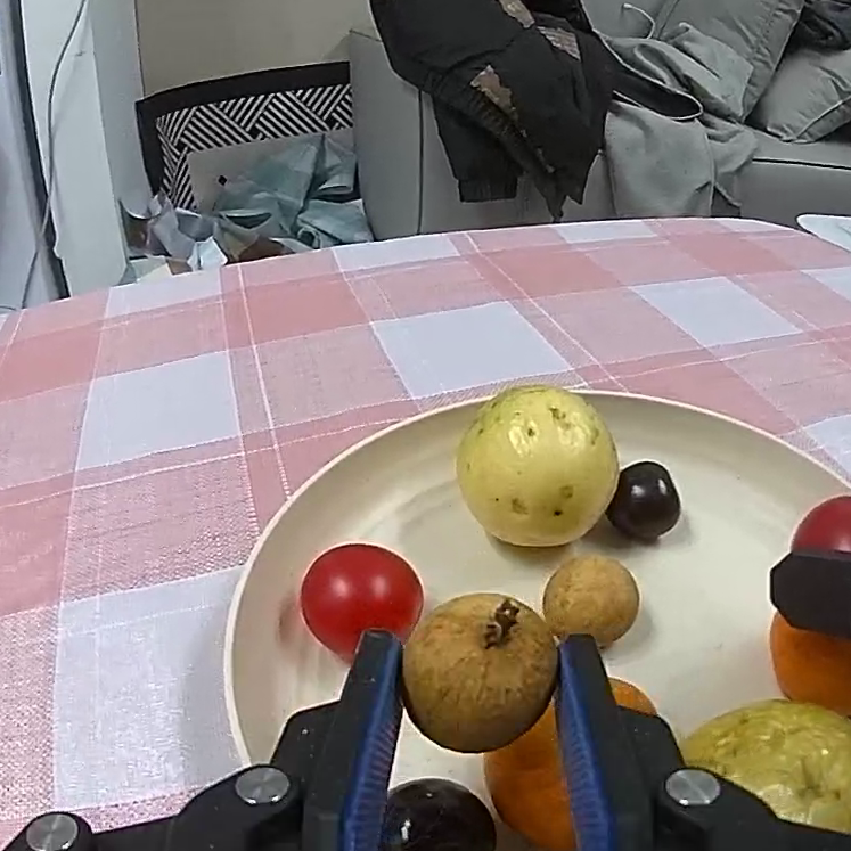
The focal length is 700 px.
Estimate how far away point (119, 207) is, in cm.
110.7
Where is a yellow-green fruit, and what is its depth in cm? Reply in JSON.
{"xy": [791, 766], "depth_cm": 11.0}
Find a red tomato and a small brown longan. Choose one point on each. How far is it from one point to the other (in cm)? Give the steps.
Red tomato: at (361, 597), depth: about 17.1 cm
Small brown longan: at (589, 597), depth: about 17.5 cm
Difference in the image plane: about 5.7 cm
Depth difference = 17.5 - 17.1 = 0.4 cm
Straight-line distance = sqrt(difference in the image plane^2 + depth difference^2) = sqrt(5.7^2 + 0.4^2) = 5.7 cm
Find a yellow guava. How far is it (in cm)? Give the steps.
Pixel: (538, 466)
Edges: (455, 467), (619, 467)
Apparent span = 619 - 455 = 164 px
Real span: about 4.7 cm
Distance from the camera = focal length * real span / apparent span = 700 * 4.7 / 164 = 20.1 cm
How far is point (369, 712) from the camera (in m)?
0.096
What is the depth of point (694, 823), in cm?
7.1
